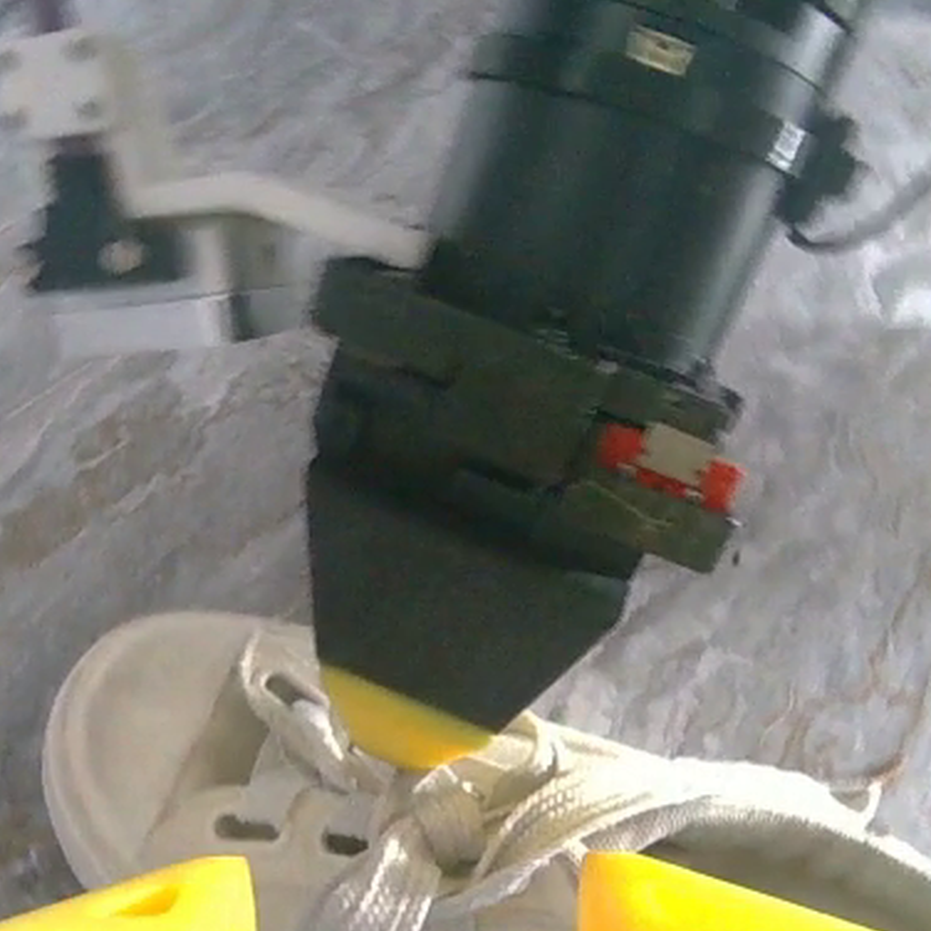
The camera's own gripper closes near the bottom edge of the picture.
how far ahead of the gripper tips is the shoe along its axis
Answer in a sentence. -> Moving straight along its axis, the tool tip reaches the level of the shoe after 7.6 centimetres.
